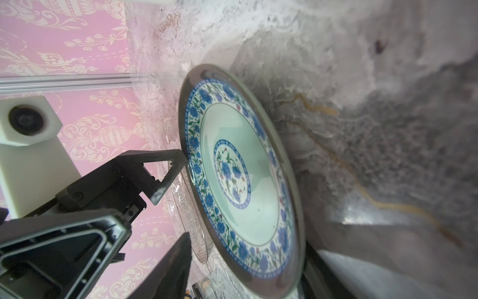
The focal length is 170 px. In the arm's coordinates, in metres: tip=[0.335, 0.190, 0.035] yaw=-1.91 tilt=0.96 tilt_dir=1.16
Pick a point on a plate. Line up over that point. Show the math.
Plate: at (239, 171)
Going straight down, the gripper lands at: (267, 224)
Offset right in the image ~ -0.030 m
Offset up in the image ~ 0.021 m
Image right, in the arm's axes = (cos(yaw), sin(yaw)) = (cos(-1.91), sin(-1.91)) = (-0.333, -0.943)
Image up, in the arm's axes = (-sin(yaw), cos(yaw)) = (0.943, -0.333)
Move = offset right * image right + offset up * image up = -0.030 * (-0.333, -0.943) + 0.021 * (0.943, -0.333) = (0.030, 0.021) m
New position = tip + move = (0.335, 0.190) + (0.030, 0.021) = (0.365, 0.211) m
Length of the move = sqrt(0.030**2 + 0.021**2) = 0.037 m
Lined up to begin with (within 0.02 m)? 0.037 >= 0.02, so no
